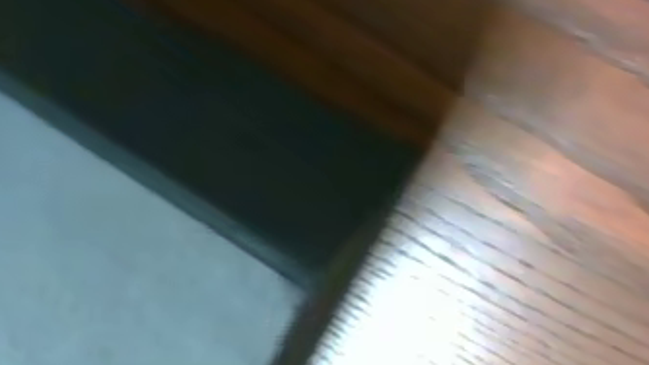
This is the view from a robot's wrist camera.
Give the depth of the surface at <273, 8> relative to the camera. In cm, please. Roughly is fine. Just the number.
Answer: 20
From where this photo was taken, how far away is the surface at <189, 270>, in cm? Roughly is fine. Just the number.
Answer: 13
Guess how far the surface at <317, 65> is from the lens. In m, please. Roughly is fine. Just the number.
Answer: 0.20
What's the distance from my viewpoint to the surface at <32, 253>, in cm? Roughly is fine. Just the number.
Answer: 15
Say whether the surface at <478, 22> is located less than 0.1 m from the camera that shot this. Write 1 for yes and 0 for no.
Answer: 0
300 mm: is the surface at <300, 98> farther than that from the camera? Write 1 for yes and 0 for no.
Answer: 0
